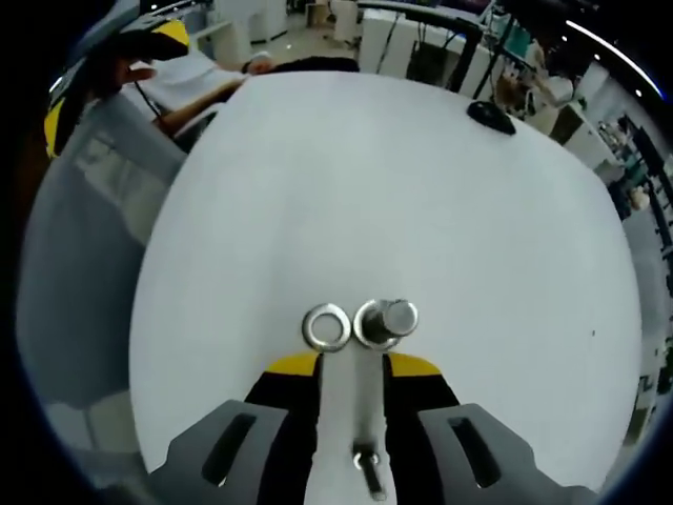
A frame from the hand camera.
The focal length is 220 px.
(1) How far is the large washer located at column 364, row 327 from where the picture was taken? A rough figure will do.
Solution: roughly 142 millimetres
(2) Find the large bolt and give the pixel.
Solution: column 392, row 315
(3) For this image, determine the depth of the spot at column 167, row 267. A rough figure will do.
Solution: roughly 164 millimetres
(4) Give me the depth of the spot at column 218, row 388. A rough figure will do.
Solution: roughly 130 millimetres
